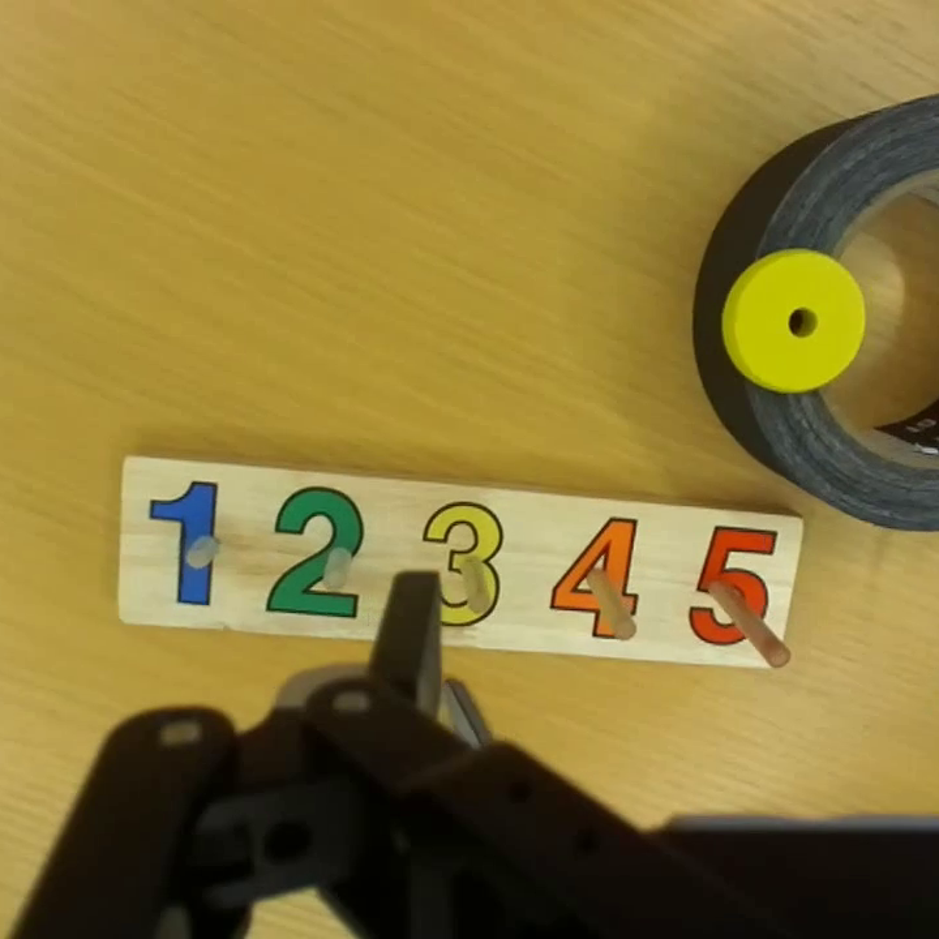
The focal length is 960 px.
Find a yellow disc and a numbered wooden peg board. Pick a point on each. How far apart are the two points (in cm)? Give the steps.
Yellow disc: pixel (796, 295), depth ~ 24.5 cm
Numbered wooden peg board: pixel (281, 517), depth ~ 29.8 cm
Difference across the image ~ 15.7 cm
Depth difference = 29.8 - 24.5 = 5.3 cm
Straight-line distance = sqrt(difference across the image**2 + depth difference**2) = sqrt(15.7**2 + 5.3**2) = 16.6 cm
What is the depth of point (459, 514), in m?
0.302
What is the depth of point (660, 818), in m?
0.343
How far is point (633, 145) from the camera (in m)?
0.290
